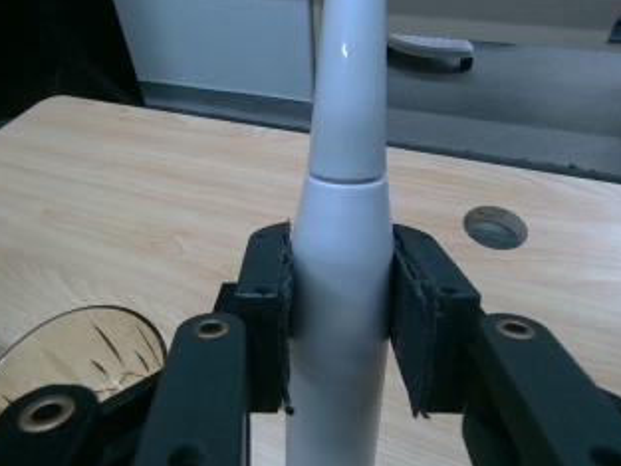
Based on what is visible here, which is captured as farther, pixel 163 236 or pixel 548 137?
pixel 548 137

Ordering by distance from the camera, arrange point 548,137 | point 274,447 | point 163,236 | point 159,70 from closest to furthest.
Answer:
point 274,447 → point 163,236 → point 548,137 → point 159,70

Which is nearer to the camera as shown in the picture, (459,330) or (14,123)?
(459,330)

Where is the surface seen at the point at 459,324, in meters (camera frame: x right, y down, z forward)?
(0.025, 0.015, 0.074)

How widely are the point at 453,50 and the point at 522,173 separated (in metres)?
1.388

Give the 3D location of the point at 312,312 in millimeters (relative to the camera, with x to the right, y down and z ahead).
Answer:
(0, 17, 91)

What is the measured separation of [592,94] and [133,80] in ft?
5.103

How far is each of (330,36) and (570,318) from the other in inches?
11.42

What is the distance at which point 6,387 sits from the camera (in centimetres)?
18.3

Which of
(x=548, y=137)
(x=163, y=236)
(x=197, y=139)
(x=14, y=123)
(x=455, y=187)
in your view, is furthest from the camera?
(x=548, y=137)

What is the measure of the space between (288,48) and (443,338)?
4.587ft

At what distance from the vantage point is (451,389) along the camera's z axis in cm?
7.7

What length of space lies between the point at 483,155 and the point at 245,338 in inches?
53.58

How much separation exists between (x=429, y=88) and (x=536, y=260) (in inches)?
54.85

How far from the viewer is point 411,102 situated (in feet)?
4.981

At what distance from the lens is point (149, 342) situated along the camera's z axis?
19.5 cm

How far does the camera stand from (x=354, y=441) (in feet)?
0.348

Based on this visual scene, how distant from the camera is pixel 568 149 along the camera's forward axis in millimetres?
1296

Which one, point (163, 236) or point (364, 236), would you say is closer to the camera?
point (364, 236)

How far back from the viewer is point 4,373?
0.598 ft

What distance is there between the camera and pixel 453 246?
1.109 feet

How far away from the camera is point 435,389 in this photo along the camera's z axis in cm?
7.7

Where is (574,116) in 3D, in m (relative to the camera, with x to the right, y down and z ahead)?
(0.860, -0.382, 1.415)
